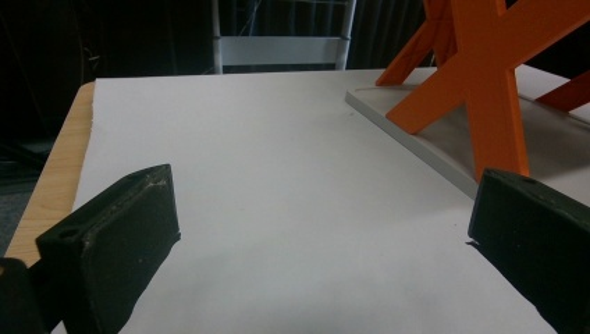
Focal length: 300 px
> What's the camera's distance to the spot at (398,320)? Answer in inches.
5 in
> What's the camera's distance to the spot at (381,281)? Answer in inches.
6 in
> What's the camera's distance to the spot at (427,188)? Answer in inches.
9 in
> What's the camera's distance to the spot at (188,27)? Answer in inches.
68 in
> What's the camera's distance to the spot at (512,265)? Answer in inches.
3 in
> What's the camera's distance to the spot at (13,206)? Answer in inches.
40 in
